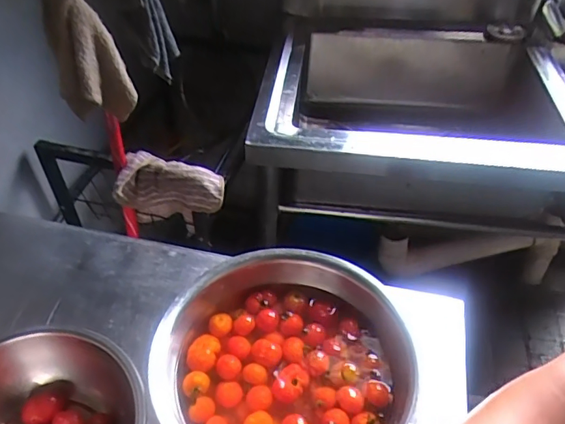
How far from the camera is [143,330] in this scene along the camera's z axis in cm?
55.9

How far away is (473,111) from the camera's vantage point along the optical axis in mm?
1183

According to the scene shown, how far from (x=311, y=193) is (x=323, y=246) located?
0.34 meters

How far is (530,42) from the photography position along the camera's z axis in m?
1.25

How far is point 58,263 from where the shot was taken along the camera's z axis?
0.63 meters

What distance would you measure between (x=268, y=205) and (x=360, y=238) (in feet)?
1.34

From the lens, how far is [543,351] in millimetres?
1516

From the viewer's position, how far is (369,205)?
1.05m

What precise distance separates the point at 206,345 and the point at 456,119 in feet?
3.14

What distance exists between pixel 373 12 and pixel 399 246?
628 mm

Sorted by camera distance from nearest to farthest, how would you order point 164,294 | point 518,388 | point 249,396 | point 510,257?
1. point 518,388
2. point 249,396
3. point 164,294
4. point 510,257

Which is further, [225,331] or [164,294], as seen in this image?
[164,294]

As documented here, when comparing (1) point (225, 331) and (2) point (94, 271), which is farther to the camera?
(2) point (94, 271)

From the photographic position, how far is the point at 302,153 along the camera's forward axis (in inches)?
32.37

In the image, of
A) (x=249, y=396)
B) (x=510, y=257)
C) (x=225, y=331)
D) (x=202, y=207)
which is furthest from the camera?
(x=510, y=257)

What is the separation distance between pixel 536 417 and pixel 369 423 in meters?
0.17

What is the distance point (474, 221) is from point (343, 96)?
485mm

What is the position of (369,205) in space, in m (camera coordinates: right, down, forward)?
(0.187, -0.013, 1.033)

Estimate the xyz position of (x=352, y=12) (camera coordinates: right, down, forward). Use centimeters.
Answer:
(16.7, -48.0, 116.4)

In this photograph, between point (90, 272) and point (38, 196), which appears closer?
point (90, 272)

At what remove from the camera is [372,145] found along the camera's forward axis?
0.90 m

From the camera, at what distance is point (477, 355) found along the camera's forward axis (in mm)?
1565

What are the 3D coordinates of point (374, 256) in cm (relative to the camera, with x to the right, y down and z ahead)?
(27.0, 13.0, 141.5)
